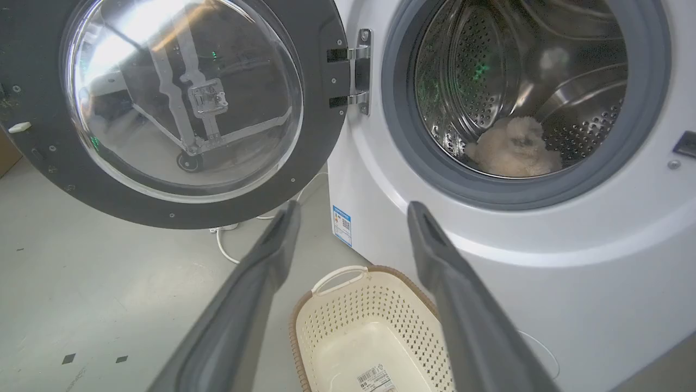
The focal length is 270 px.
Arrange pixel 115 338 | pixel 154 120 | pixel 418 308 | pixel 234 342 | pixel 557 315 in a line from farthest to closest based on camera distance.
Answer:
1. pixel 115 338
2. pixel 418 308
3. pixel 557 315
4. pixel 154 120
5. pixel 234 342

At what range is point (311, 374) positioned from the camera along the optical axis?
44.5cm

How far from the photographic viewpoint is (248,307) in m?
0.07

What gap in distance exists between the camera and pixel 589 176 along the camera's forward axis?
0.962 ft

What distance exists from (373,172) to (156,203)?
0.38m

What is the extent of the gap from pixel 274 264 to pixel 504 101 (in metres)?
0.76

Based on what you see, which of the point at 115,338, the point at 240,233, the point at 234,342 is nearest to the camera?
the point at 234,342

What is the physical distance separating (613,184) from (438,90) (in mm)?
516

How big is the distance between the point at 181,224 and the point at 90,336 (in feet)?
1.36

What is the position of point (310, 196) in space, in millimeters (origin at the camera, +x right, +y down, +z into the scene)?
(-136, 8, 993)

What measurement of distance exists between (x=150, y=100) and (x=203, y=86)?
65 millimetres

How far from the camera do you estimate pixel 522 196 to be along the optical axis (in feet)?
1.18

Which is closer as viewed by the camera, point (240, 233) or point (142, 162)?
point (142, 162)

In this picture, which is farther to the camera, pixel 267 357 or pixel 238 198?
pixel 267 357

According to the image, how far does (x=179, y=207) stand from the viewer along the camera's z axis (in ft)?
1.43

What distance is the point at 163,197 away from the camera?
0.36 m

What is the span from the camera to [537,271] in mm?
367

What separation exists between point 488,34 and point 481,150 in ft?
0.92

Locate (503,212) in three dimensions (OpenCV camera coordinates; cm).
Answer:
(23.1, 2.7, 39.0)

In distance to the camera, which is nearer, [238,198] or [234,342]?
[234,342]

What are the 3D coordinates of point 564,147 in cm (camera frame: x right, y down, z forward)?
(48.0, -10.2, 57.2)

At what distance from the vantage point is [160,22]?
0.935 feet

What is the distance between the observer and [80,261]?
29.27 inches
